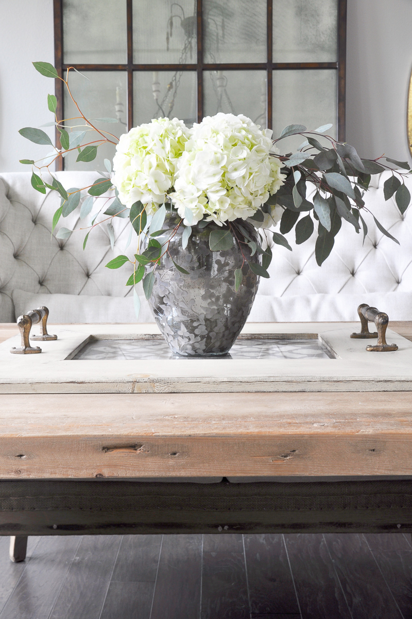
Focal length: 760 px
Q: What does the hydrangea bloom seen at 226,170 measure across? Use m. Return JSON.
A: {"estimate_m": 0.2}
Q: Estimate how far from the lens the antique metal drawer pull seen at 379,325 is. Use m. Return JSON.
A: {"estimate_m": 1.5}
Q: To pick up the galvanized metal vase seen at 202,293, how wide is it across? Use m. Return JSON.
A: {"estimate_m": 0.2}
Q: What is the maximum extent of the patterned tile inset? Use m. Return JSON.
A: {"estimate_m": 0.5}
